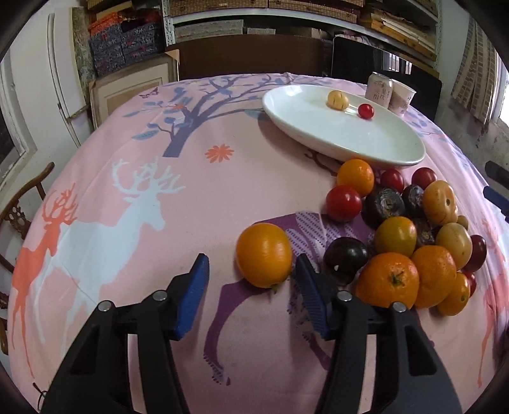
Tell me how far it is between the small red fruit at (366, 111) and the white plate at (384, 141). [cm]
about 8.0cm
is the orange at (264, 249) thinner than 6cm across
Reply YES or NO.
YES
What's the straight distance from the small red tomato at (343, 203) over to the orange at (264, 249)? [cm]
about 7.3cm
